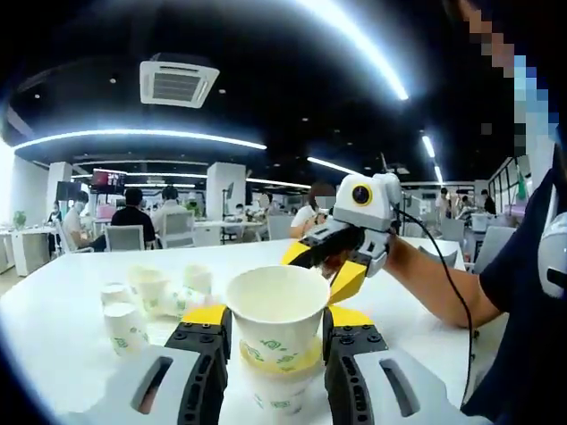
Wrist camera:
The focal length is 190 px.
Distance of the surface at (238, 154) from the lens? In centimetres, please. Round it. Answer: 485 centimetres.
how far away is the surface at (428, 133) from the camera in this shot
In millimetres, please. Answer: It's 2769 millimetres away.
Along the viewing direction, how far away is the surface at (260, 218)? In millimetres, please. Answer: Maybe 3997 millimetres.
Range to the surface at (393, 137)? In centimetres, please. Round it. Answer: Looks like 334 centimetres.
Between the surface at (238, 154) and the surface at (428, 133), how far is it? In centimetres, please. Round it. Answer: Close to 466 centimetres.
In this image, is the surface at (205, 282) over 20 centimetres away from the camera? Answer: yes
